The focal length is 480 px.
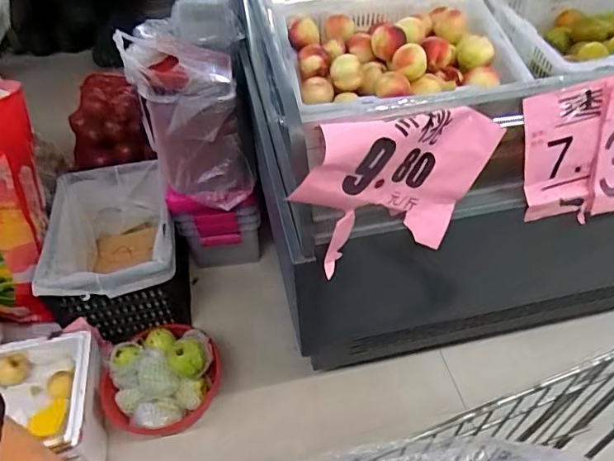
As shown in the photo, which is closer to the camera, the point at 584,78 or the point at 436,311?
the point at 584,78

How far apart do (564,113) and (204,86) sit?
794mm

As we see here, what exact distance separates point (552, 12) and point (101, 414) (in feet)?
4.442

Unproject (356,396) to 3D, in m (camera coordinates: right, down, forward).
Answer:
(0.134, 0.450, 1.318)

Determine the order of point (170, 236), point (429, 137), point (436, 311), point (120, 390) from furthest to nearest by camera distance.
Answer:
point (170, 236) → point (120, 390) → point (436, 311) → point (429, 137)

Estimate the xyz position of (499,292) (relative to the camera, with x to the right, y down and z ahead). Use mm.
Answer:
(436, 141, 1097)

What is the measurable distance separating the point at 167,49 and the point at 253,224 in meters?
0.545

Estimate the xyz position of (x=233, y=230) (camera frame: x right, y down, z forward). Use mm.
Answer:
(-230, 1, 1508)

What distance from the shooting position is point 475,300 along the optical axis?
1.113 meters

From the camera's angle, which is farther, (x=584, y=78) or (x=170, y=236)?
(x=170, y=236)

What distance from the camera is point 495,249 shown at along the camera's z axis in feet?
3.508

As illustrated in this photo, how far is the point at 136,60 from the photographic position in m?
1.225

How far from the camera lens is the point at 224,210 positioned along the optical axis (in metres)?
1.431

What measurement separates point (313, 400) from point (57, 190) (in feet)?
3.605

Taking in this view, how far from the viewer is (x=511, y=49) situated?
2.646ft

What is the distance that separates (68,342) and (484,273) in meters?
1.068

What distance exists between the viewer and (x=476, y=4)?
2.753 ft

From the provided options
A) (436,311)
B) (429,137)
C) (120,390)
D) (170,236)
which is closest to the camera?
(429,137)

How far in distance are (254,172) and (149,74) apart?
35.3 centimetres

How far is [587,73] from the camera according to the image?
0.704m

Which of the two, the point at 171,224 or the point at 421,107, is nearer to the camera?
the point at 421,107

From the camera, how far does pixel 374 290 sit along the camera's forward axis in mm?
1119

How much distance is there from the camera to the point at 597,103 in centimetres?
71.1
